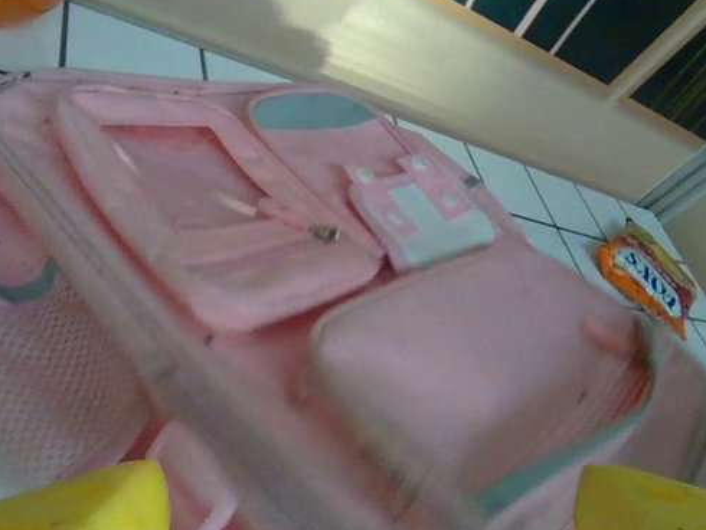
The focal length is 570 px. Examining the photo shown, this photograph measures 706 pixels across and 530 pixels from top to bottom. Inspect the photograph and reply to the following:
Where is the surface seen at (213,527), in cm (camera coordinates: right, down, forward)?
(-4.3, 8.2, 17.4)

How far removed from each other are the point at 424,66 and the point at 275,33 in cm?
15.7

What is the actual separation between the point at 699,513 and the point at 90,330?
0.196 m

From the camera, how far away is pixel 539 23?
57.9 cm

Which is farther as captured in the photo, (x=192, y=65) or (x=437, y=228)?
(x=192, y=65)

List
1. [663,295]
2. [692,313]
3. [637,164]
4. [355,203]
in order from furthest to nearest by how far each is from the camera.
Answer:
[637,164], [692,313], [663,295], [355,203]

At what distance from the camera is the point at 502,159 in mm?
664

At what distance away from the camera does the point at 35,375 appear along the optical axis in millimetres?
199

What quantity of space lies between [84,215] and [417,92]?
0.446m

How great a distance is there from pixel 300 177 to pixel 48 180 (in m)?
0.133

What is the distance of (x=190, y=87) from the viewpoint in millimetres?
336

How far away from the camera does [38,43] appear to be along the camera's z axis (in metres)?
0.376

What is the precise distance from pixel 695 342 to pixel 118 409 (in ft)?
2.208

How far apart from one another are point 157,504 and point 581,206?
0.704 meters

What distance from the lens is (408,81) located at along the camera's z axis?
1.932ft

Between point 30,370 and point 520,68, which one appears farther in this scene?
point 520,68

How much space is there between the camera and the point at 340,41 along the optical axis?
0.535 m

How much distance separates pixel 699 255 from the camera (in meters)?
0.831

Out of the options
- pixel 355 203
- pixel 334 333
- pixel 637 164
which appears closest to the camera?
pixel 334 333

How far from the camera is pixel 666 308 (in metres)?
0.603

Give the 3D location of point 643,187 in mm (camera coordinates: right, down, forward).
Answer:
(443, -118, 862)

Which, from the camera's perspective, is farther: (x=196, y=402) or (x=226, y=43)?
(x=226, y=43)

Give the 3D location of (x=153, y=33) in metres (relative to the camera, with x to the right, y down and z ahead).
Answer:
(-0.154, -0.178, 0.446)
